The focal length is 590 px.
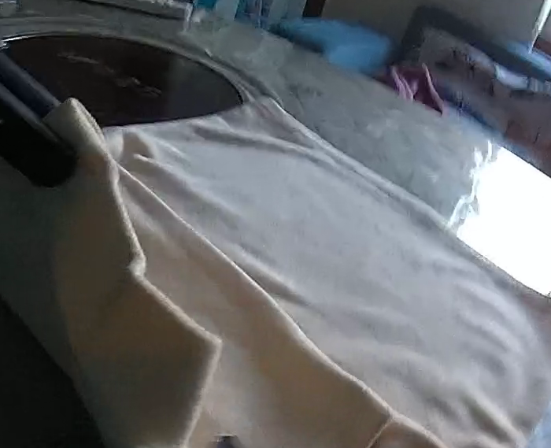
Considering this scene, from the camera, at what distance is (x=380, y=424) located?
19.1 cm

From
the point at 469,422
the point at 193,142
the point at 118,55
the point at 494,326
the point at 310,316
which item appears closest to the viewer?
the point at 469,422

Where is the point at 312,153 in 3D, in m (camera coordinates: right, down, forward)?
(0.026, -0.049, 0.402)

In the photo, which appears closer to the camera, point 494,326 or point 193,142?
point 494,326

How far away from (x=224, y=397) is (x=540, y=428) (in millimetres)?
159

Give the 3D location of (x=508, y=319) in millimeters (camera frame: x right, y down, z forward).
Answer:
(131, 47, 302)

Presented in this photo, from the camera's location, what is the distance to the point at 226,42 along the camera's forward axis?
0.637 m

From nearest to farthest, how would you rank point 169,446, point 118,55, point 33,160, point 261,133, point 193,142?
point 169,446, point 33,160, point 193,142, point 261,133, point 118,55

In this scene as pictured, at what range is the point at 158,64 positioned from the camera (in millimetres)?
512

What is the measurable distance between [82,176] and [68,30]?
41.2 centimetres

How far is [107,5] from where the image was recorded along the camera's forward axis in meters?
0.651

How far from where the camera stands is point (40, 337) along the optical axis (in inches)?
7.30

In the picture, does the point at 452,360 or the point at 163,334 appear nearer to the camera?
the point at 163,334

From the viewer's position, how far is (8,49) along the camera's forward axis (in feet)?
1.486

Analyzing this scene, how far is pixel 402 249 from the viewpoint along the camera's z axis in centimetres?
32.6

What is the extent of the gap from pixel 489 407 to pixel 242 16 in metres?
3.766

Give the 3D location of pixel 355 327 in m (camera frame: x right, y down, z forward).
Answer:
(0.035, 0.043, 0.249)

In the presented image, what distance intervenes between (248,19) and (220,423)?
153.36 inches

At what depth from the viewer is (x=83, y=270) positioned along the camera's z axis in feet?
0.565

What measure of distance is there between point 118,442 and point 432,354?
152mm

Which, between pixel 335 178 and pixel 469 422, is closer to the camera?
pixel 469 422

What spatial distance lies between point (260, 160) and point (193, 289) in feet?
0.498

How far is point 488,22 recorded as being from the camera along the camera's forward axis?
187.3 cm
